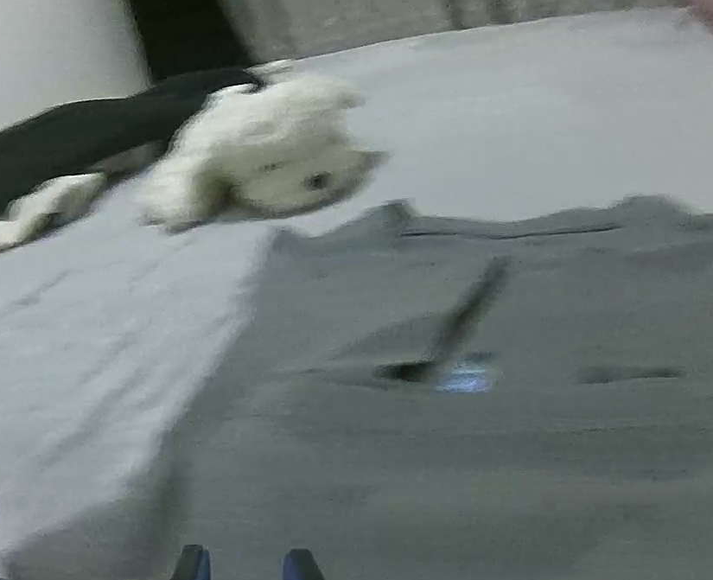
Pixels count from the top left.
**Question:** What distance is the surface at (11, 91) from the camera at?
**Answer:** The surface at (11, 91) has a depth from the camera of 1850 millimetres.

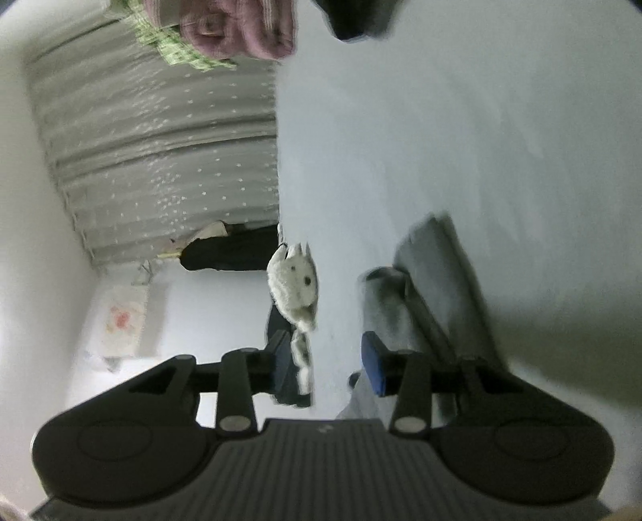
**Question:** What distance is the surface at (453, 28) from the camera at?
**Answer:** The surface at (453, 28) has a depth from the camera of 118 millimetres.

